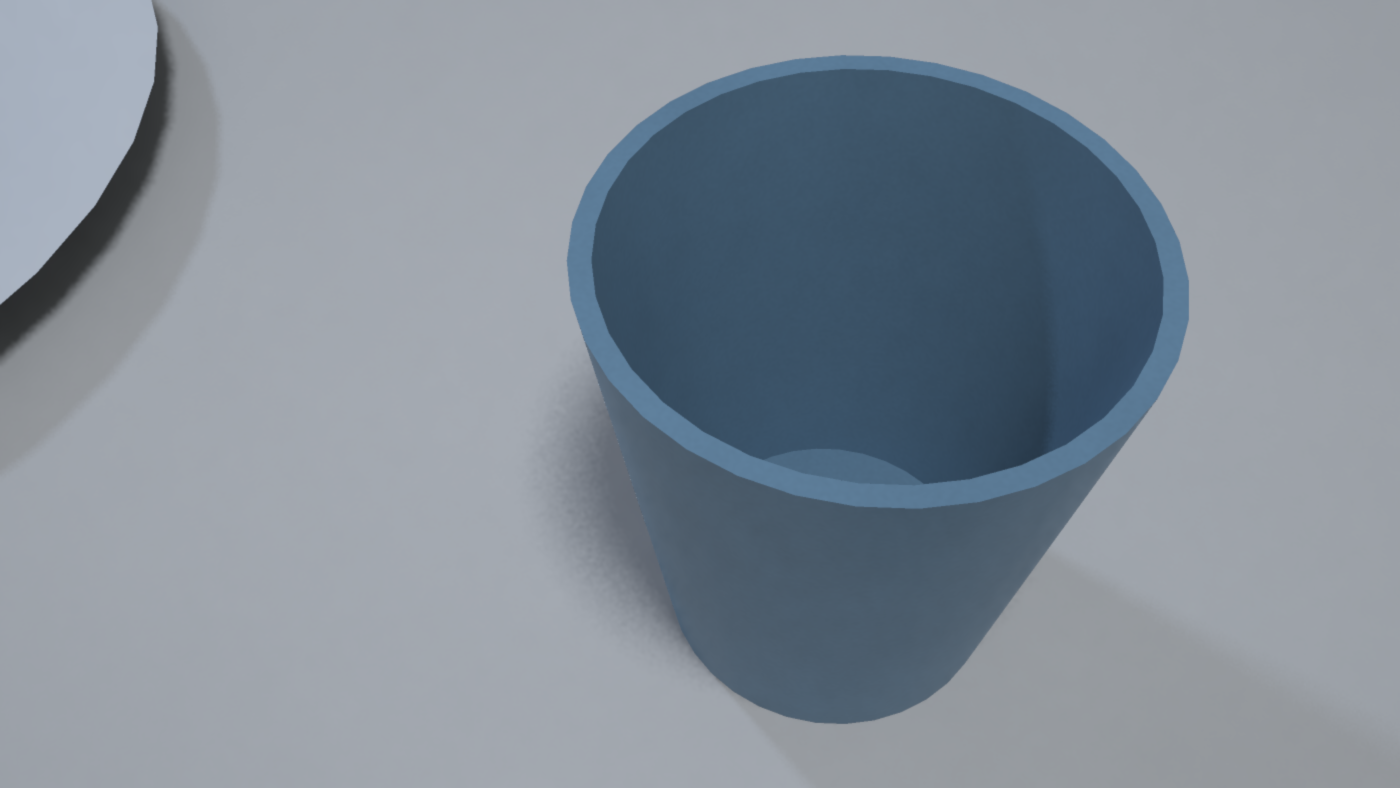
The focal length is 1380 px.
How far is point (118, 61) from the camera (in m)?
0.29
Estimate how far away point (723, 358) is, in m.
0.22
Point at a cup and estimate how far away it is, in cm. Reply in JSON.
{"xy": [866, 355], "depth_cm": 22.6}
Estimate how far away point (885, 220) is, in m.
0.21
